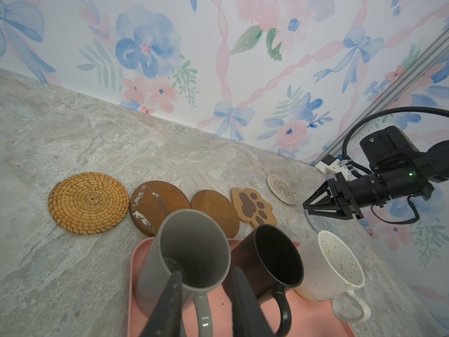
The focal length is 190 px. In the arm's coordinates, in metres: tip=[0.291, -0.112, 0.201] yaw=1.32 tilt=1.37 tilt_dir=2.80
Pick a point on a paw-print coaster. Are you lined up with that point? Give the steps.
Paw-print coaster: pixel (254, 210)
Where the gripper would land if lowered straight down: below the image
Gap right in the image ≈ 0.219 m
Gap up in the image ≈ 0.250 m
Image right, in the arm's axes = (cos(yaw), sin(yaw)) = (cos(1.32), sin(1.32)) = (0.248, 0.969)
Image up, in the arm's axes = (-sin(yaw), cos(yaw)) = (-0.969, 0.248)
Move = gap right * image right + gap up * image up = 0.219 * (0.248, 0.969) + 0.250 * (-0.969, 0.248) = (-0.188, 0.274) m
Target = tip + move = (0.291, -0.112) + (-0.188, 0.274) = (0.103, 0.162) m
Length of the move = sqrt((-0.188)^2 + 0.274^2) = 0.332 m
Lined up (within 0.02 m)? 0.332 >= 0.02, so no
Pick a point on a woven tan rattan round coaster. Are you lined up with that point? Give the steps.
Woven tan rattan round coaster: pixel (89, 198)
Where the gripper would land if lowered straight down: below the image
Gap right in the image ≈ -0.108 m
Gap up in the image ≈ 0.162 m
Image right, in the arm's axes = (cos(yaw), sin(yaw)) = (cos(1.32), sin(1.32)) = (0.248, 0.969)
Image up, in the arm's axes = (-sin(yaw), cos(yaw)) = (-0.969, 0.248)
Move = gap right * image right + gap up * image up = -0.108 * (0.248, 0.969) + 0.162 * (-0.969, 0.248) = (-0.184, -0.064) m
Target = tip + move = (0.291, -0.112) + (-0.184, -0.064) = (0.107, -0.176) m
Length of the move = sqrt((-0.184)^2 + (-0.064)^2) = 0.195 m
Lined up (within 0.02 m)? 0.195 >= 0.02, so no
